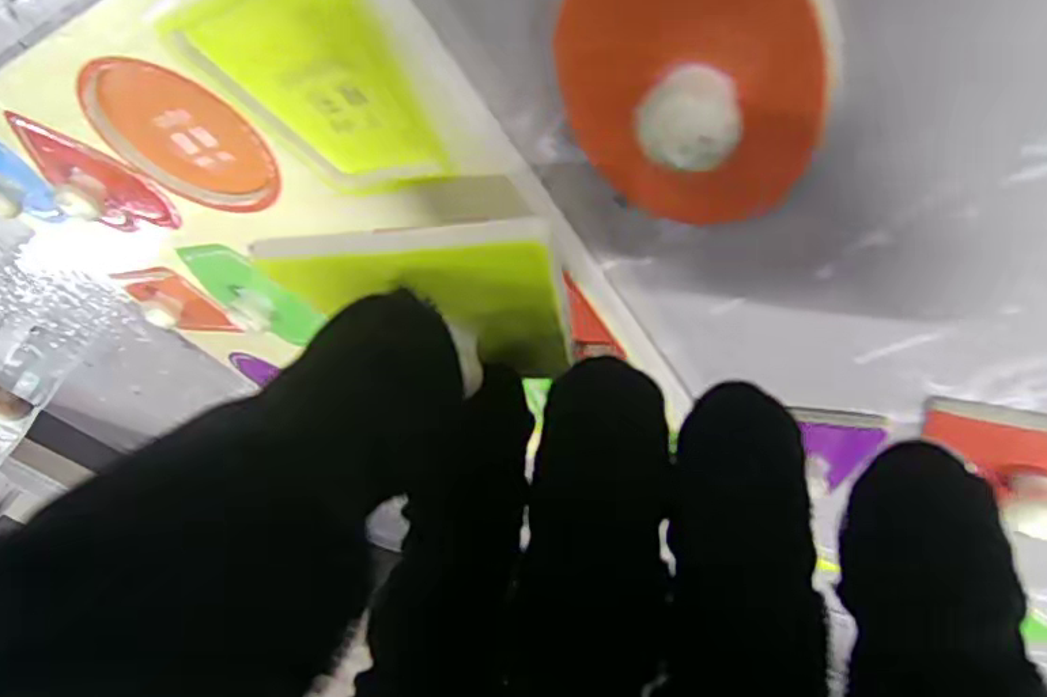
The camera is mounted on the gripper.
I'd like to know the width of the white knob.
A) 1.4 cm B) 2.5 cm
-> A)
